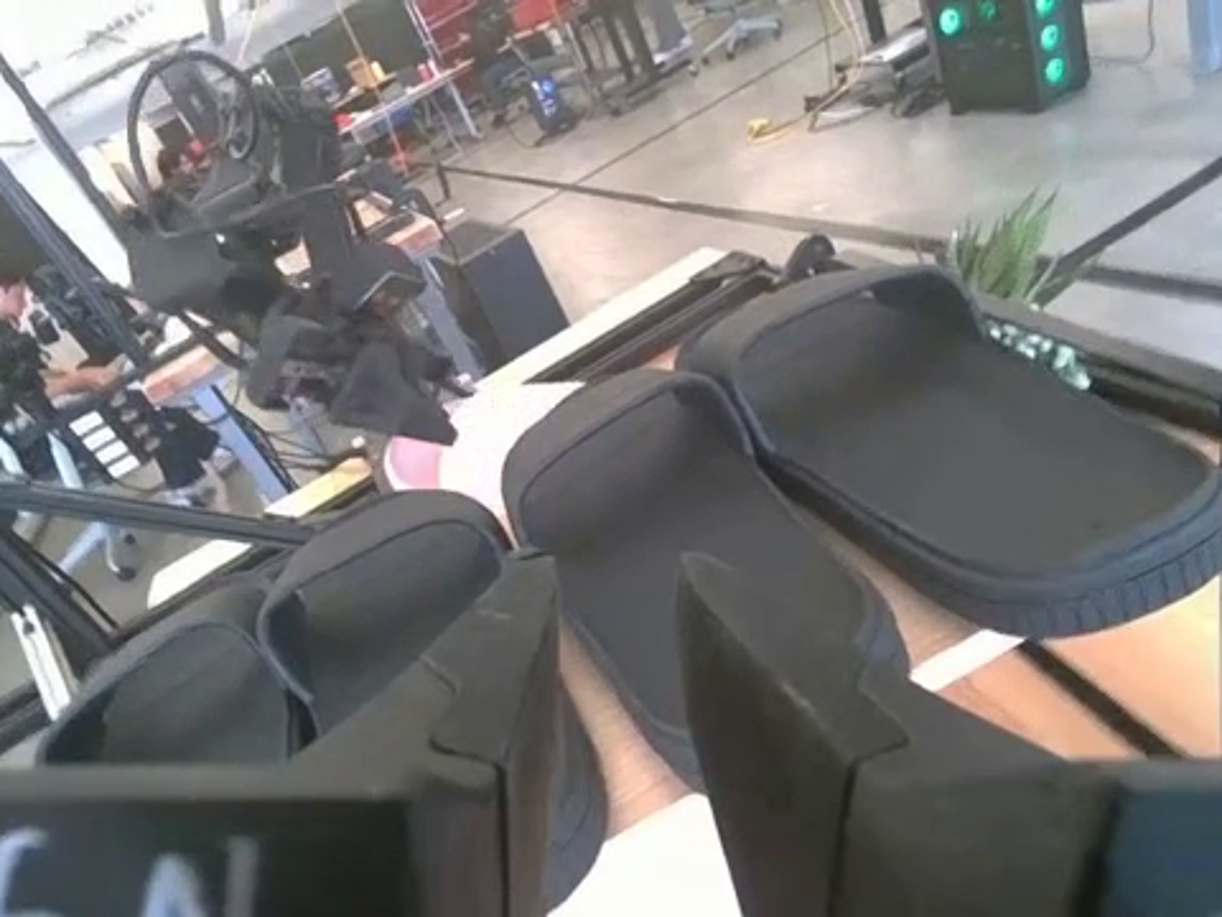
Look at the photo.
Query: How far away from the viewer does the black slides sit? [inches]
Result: 10.4 inches
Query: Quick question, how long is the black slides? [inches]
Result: 6.3 inches
